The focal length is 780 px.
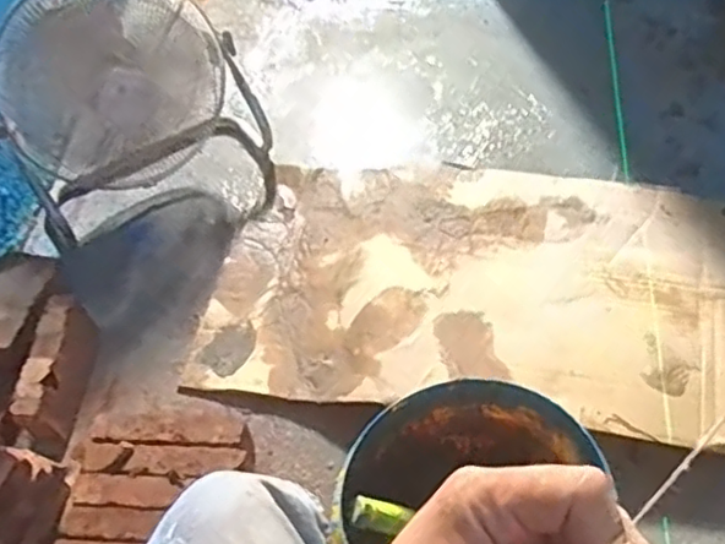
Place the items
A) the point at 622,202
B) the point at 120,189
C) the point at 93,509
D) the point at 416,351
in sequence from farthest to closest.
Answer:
the point at 120,189 > the point at 622,202 > the point at 416,351 > the point at 93,509

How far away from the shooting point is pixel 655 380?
47.84 inches

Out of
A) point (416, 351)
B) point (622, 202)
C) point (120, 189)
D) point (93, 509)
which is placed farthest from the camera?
point (120, 189)

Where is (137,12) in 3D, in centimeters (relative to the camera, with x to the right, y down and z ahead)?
(-49.3, -57.1, 188.4)

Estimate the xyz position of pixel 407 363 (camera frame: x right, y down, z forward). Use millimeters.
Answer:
(77, 154, 1288)

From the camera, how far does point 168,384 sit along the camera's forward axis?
136.5 cm

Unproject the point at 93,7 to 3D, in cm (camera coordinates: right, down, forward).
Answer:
(-46.4, -45.7, 148.9)

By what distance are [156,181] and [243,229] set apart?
0.218 meters

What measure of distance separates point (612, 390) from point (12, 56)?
115.2 cm

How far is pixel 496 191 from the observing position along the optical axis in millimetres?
1482

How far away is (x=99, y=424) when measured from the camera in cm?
120.0

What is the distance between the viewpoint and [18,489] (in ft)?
3.572

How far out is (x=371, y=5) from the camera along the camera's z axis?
2.031 m

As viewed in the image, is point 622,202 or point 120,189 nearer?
point 622,202

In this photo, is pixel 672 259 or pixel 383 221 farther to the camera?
pixel 383 221

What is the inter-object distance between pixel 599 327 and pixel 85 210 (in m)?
1.016

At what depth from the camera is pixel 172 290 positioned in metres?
1.495

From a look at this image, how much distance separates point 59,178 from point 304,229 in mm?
501

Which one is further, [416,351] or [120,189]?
[120,189]

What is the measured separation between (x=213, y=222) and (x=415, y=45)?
68.8cm

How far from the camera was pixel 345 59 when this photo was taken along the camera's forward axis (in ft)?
6.312

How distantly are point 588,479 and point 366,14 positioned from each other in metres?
1.892

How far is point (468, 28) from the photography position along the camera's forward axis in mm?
1964
